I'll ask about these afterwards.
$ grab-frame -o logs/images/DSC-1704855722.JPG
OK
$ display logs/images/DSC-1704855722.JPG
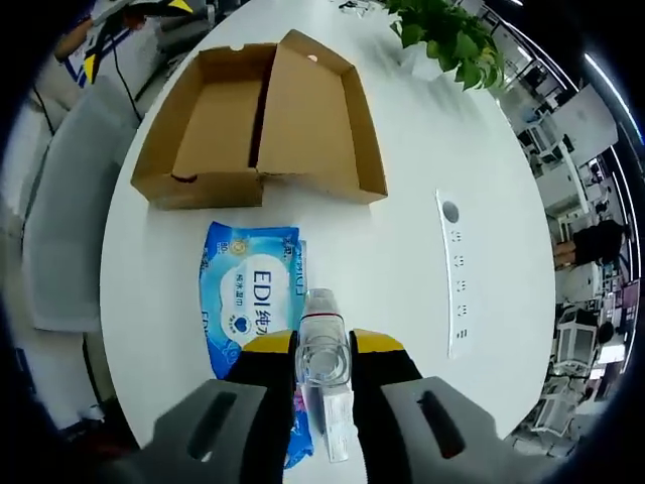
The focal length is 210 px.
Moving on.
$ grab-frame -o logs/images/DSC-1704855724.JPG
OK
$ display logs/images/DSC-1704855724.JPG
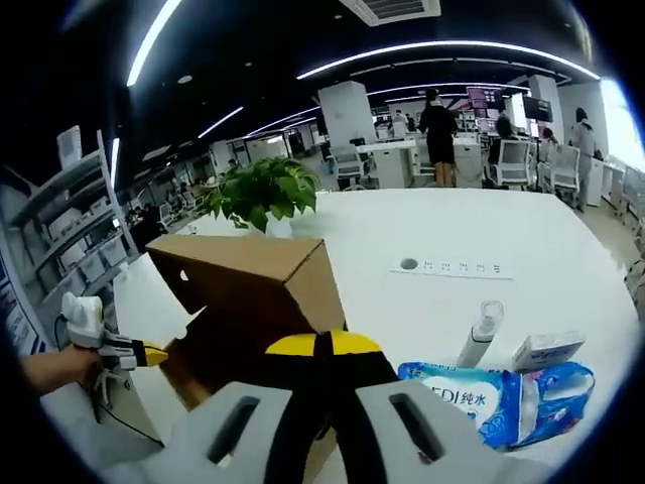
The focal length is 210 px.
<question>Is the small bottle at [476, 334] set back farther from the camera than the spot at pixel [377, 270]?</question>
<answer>no</answer>
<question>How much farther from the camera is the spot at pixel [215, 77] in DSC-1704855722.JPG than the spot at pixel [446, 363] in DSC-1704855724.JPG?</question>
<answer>60 mm</answer>
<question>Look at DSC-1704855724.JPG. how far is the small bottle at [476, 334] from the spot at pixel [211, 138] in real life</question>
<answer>7093 mm</answer>
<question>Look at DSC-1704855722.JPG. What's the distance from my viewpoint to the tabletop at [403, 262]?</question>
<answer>284 mm</answer>
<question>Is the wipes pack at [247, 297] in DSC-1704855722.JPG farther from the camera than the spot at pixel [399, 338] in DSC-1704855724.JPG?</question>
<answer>no</answer>
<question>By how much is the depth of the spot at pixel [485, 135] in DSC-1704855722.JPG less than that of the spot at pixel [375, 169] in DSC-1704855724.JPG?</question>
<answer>2678 mm</answer>
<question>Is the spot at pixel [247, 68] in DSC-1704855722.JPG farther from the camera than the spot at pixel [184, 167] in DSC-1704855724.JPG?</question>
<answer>no</answer>
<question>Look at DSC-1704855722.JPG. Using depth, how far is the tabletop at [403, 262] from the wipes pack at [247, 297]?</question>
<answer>210 mm</answer>
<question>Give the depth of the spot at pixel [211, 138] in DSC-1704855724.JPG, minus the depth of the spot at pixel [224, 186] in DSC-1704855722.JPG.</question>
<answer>5173 mm</answer>
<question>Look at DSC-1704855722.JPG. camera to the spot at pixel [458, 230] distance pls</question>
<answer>318 mm</answer>
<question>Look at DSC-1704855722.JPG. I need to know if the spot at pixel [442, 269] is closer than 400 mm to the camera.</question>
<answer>yes</answer>
